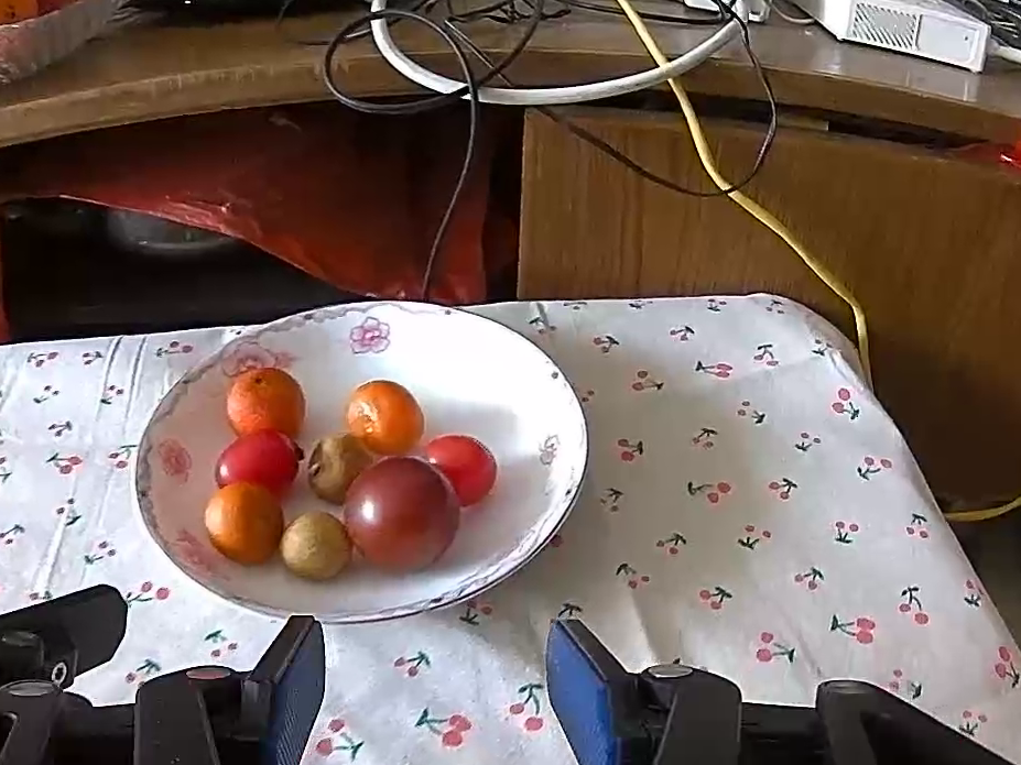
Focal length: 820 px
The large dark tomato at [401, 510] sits 28.5 cm from the camera.
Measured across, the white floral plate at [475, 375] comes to 18.0 cm.
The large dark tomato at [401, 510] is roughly 4.0 cm across.
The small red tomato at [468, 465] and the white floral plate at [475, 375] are 6.7 cm apart.
